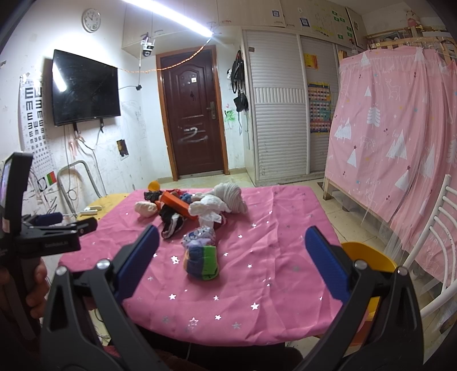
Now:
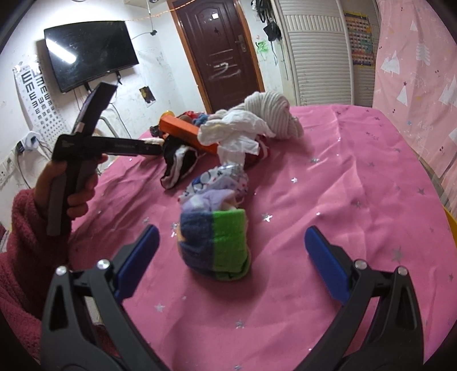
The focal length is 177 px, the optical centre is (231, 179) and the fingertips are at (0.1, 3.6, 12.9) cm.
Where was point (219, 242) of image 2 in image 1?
[206, 258]
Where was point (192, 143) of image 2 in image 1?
[181, 212]
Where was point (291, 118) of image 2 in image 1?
[241, 201]
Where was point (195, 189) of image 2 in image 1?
[191, 238]
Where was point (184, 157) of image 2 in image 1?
[177, 220]
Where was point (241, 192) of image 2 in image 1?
[212, 240]
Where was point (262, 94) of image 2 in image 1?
[225, 185]
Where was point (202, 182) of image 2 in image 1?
[195, 235]
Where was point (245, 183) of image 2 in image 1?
[214, 237]
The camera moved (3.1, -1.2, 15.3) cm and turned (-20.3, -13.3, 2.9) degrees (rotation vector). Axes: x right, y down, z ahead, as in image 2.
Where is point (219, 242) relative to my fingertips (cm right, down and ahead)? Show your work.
Match in image 1: (206, 258)
Lens distortion: too large to triangulate
Estimated depth ≈ 9.7 cm
Right of the camera ≈ -0.7 cm
Down from the camera ≈ 3.6 cm
From the fingertips = (right, down, depth) − fingertips = (-0.7, 3.6, 9.7) − (0.1, 3.6, 12.9) = (-0.8, 0.0, -3.2) cm
Between the fingers? maybe
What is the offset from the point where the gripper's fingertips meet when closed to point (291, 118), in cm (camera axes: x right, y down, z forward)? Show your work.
Match in image 1: (241, 201)
Lens distortion: too large to triangulate
Estimated depth ≈ 19.8 cm
Right of the camera ≈ 7.4 cm
Down from the camera ≈ -7.6 cm
From the fingertips = (right, down, depth) − fingertips = (7.4, -7.6, 19.8) − (0.1, 3.6, 12.9) = (7.3, -11.2, 6.9) cm
Between the fingers? no
